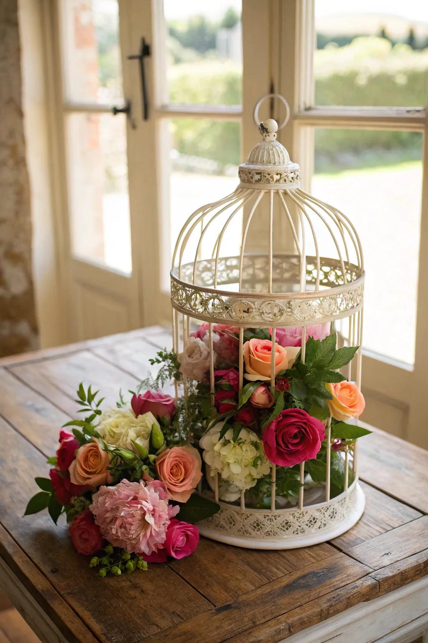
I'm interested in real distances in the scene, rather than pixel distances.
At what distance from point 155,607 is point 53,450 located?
0.56 meters

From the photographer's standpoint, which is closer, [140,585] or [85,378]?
[140,585]

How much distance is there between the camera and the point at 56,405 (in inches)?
64.8

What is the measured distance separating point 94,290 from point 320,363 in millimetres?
2133

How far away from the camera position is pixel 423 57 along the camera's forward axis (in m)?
1.54

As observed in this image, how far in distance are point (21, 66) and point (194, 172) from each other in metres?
1.04

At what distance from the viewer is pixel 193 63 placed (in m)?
2.25

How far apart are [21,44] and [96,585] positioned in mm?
2578

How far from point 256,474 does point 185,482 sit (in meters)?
0.11

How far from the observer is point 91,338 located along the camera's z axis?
3154mm

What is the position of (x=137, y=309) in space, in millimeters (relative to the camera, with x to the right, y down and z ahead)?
(-298, -45, 2721)

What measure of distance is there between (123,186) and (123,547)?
194 cm

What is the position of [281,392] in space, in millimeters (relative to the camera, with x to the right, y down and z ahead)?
(97, 103, 1005)

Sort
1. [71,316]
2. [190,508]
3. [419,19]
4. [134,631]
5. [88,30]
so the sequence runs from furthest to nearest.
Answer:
[71,316] > [88,30] > [419,19] > [190,508] > [134,631]

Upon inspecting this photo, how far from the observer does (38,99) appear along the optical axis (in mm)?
3055

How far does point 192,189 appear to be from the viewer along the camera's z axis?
2.41 m

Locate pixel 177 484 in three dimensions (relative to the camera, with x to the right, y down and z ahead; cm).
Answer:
(-6, 25, 106)

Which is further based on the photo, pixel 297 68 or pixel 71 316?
pixel 71 316

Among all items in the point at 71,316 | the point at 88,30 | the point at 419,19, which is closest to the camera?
the point at 419,19

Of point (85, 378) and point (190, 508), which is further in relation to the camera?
point (85, 378)

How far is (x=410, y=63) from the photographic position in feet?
5.17

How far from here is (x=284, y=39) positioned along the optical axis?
181cm

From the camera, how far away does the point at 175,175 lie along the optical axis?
2.45 meters
